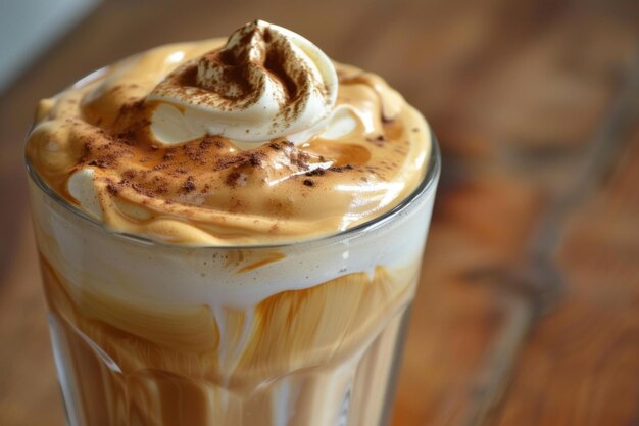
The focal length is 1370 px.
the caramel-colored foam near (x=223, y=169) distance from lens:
28.0 cm
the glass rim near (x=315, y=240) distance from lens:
27.0 cm
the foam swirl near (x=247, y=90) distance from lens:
29.7 cm
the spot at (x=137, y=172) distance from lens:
28.1 cm
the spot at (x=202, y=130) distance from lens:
29.4 cm
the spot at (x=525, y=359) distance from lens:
39.4 cm
